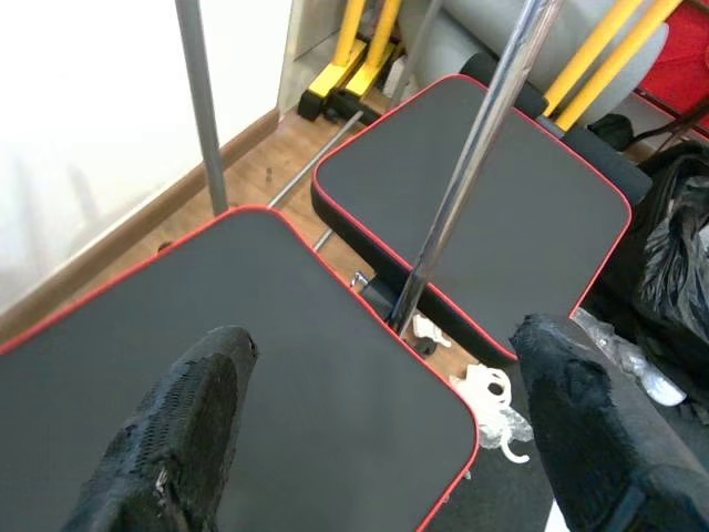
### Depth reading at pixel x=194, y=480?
2.7 in

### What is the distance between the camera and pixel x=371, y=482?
12.0 in

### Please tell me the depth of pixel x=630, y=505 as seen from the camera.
2.5 in

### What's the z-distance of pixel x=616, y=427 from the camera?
2.6 in

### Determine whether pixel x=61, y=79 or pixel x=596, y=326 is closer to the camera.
pixel x=61, y=79

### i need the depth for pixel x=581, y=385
3.0 in

